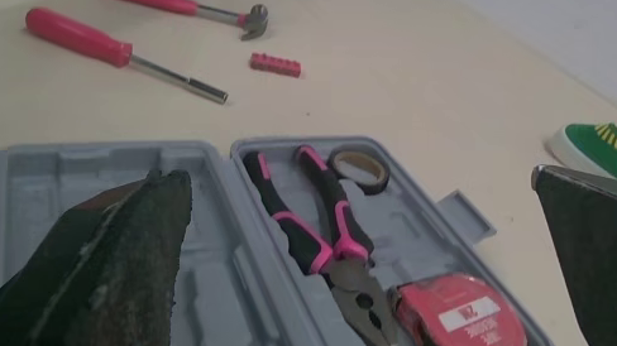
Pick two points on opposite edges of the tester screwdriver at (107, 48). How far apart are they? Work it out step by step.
True size ≈ 16.9 cm
Edges: (27, 16), (226, 97)
Size in pixels = √((226 − 27)² + (97 − 16)²) = 215 px
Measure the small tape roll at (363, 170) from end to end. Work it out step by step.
True size ≈ 4.5 cm
Edges: (334, 151), (386, 185)
Size in pixels = √((386 − 334)² + (185 − 151)²) = 62 px
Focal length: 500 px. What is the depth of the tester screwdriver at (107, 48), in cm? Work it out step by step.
Depth = focal length × true size ÷ size in pixels = 500 × 16.9 ÷ 215 = 39.3 cm
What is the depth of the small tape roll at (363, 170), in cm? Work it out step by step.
Depth = focal length × true size ÷ size in pixels = 500 × 4.5 ÷ 62 = 36.3 cm
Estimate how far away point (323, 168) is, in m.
0.32
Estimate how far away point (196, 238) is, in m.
0.26
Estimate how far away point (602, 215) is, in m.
0.08
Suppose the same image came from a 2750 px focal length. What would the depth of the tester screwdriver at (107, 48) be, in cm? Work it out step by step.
Depth = focal length × true size ÷ size in pixels = 2750 × 16.9 ÷ 215 = 216.2 cm
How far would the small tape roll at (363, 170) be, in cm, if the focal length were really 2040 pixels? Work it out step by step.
Depth = focal length × true size ÷ size in pixels = 2040 × 4.5 ÷ 62 = 148.1 cm
